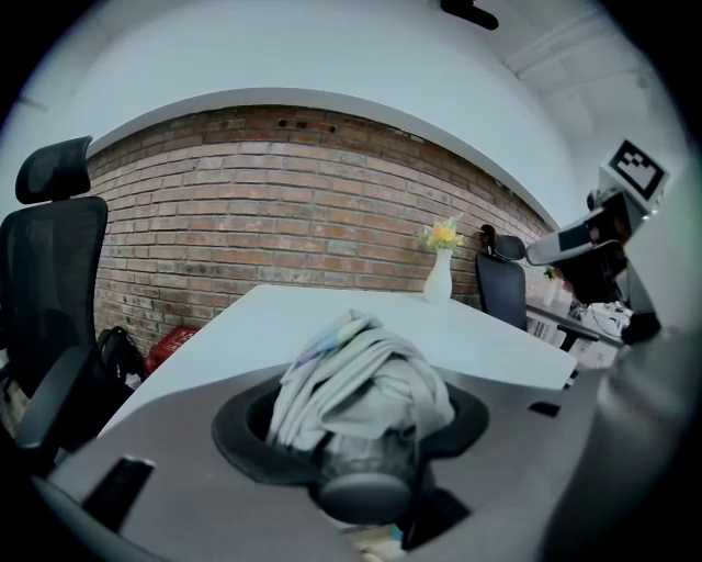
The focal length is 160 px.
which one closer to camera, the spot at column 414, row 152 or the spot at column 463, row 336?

The nearer one is the spot at column 463, row 336.

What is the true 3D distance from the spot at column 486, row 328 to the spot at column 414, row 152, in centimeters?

About 74.3 centimeters, straight-line.

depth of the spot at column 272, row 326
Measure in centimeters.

Approximately 30.7 centimeters.

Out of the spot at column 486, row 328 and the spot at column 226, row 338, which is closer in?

Going with the spot at column 226, row 338.

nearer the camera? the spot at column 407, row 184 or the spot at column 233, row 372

Should be the spot at column 233, row 372.

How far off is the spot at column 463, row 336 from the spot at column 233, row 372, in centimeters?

That's roughly 45.5 centimeters.

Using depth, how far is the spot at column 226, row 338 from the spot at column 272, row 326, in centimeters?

That's roughly 9.1 centimeters.

